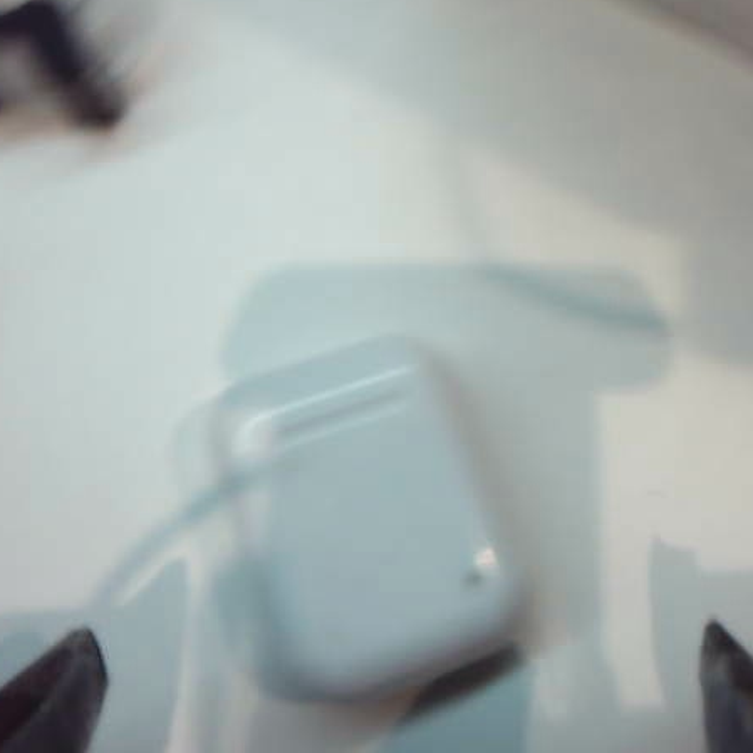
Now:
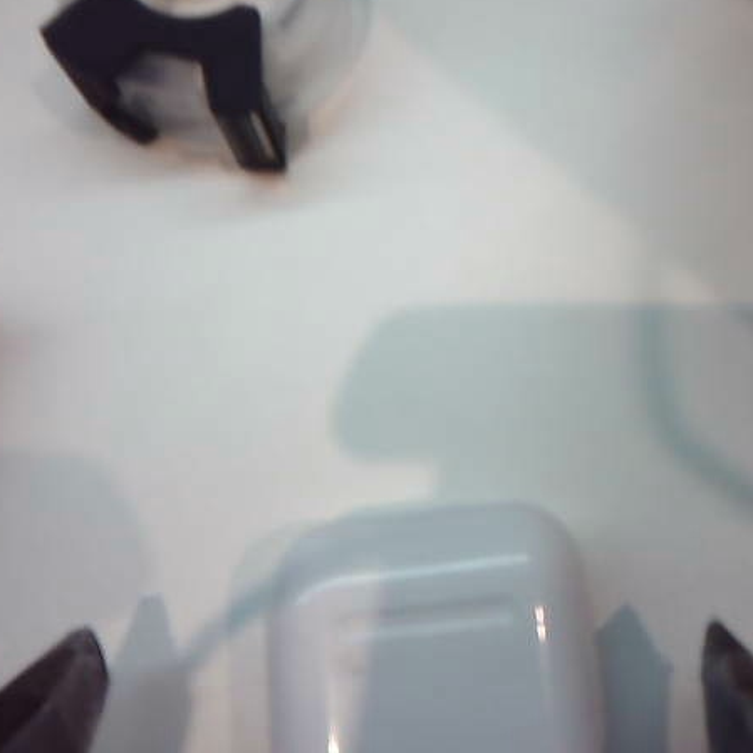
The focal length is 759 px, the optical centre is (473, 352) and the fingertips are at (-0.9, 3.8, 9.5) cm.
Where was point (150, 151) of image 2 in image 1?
out of view
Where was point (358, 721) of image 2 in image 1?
[305, 504]
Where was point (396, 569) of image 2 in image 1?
[306, 397]
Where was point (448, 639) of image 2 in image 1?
[360, 432]
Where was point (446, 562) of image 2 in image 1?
[345, 383]
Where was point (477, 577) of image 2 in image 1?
[371, 387]
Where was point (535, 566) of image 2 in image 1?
[414, 370]
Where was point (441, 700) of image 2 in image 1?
[364, 474]
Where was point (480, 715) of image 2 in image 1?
[395, 478]
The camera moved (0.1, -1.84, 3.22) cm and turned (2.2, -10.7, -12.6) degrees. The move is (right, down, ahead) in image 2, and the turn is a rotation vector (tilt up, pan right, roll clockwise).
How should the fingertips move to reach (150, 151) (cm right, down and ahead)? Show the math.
In image 1: out of view, so can't triangulate
Depth ≈ 13.0 cm
Right of the camera = (x − centre x) × depth / focal length = (150 − 473) × 13.0 / 759 = -5.5 cm
Down from the camera = (y − centre y) × depth / focal length = (151 − 352) × 13.0 / 759 = -3.4 cm
Offset = (right, down, depth) − fingertips = (-5.5, -3.4, 13.0) − (-0.9, 3.8, 9.5) = (-4.6, -7.2, 3.5) cm
Between the fingers? no
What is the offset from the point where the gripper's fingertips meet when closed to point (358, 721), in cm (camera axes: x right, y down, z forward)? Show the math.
In image 1: (305, 504)
Lens distortion: small
Corrected for the turn = (305, 504) rotated by (-2.2, 10.7, 12.6) degrees = (416, 506)
Shift in y = 506 − 721 = -215 px
Pixels from centre = 506 − 352 = 154 px
Depth = (focal length × move down − pixels from centre × move ahead) / shift = (759 × (-1.84) − 154 × 3.22) / (-215) = (-1396.56 − 495.88) / (-215) = -1892.44 / (-215) = 8.8 cm
Right of the camera = (x − centre x) × depth / focal length = (358 − 473) × 8.8 / 759 = -1.3 cm
Down from the camera = (y − centre y) × depth / focal length = (721 − 352) × 8.8 / 759 = 4.3 cm
Offset = (right, down, depth) − fingertips = (-1.3, 4.3, 8.8) − (-0.9, 3.8, 9.5) = (-0.4, 0.5, -0.7) cm
Between the fingers? yes
